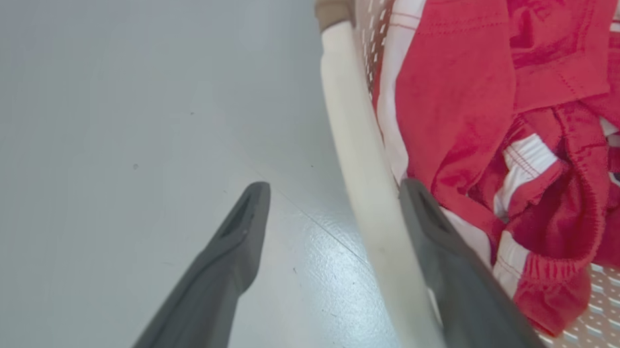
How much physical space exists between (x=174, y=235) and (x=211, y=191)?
32 mm

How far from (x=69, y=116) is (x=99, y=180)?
3.8 cm

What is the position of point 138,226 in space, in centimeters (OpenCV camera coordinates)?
(-9.5, 2.9, 18.9)

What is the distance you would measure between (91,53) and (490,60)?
206 millimetres

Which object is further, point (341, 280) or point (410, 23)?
point (341, 280)

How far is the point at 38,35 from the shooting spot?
0.180m

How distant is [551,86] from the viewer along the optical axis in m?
0.148

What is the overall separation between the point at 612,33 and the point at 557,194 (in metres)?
0.098

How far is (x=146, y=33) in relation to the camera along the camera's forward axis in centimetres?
18.1

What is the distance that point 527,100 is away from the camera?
151 mm

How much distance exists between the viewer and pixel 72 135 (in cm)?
18.4

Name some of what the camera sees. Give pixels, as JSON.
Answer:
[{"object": "handle", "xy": [355, 131]}]

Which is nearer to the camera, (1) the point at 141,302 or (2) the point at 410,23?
(2) the point at 410,23

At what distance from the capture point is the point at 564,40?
14.9cm

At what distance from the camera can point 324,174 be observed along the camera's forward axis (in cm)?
18.9

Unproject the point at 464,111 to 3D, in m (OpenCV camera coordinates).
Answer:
(0.075, -0.030, 0.151)

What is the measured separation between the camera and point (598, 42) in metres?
0.148
